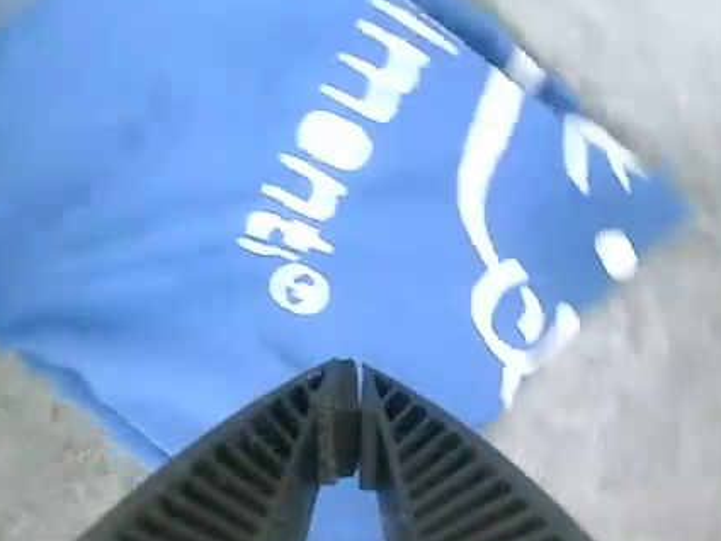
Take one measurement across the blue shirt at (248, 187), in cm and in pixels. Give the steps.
True size ≈ 17.9 cm
Endpoints: (24, 10), (512, 396)
Size in pixels = √((512 - 24)² + (396 - 10)²) = 622 px
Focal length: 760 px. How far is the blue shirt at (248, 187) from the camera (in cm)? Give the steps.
Depth = focal length × true size / size in pixels = 760 × 17.9 / 622 = 21.9 cm
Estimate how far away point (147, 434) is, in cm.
24.0
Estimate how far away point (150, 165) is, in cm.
21.9
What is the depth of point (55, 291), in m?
0.23
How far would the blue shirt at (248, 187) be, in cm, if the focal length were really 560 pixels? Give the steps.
Depth = focal length × true size / size in pixels = 560 × 17.9 / 622 = 16.1 cm
